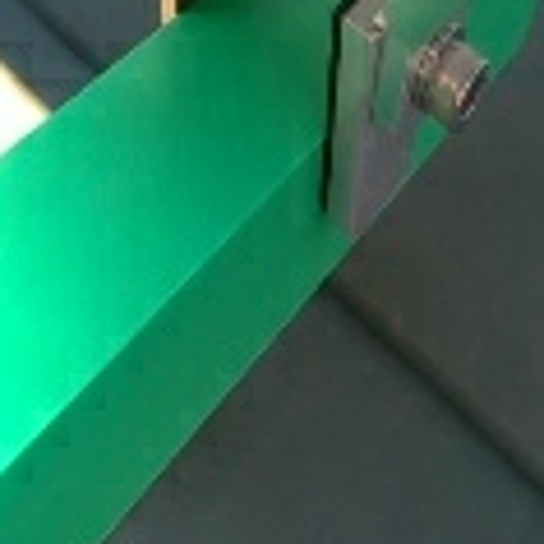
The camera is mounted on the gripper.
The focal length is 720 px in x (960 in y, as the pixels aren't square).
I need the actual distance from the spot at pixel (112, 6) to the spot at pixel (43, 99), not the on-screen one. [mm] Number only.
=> 62
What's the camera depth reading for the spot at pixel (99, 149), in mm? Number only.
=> 137
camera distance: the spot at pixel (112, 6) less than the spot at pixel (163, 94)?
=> no
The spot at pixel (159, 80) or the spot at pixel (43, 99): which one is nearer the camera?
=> spot at pixel (159, 80)
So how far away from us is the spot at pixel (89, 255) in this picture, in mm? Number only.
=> 124
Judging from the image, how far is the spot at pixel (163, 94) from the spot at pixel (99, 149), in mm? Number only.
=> 17
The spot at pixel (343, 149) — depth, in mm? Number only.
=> 138
